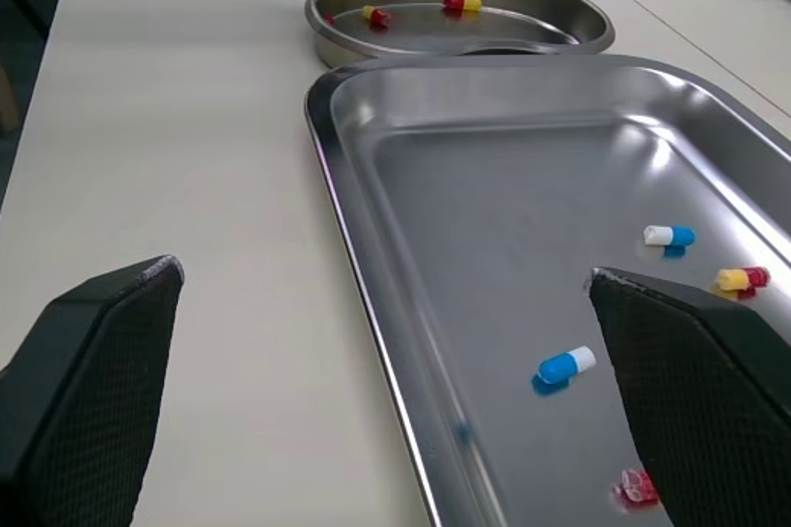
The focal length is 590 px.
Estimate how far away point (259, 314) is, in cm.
19.6
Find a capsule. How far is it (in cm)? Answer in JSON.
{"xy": [654, 236], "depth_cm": 23.5}
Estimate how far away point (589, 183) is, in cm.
27.1
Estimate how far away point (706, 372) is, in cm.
7.1
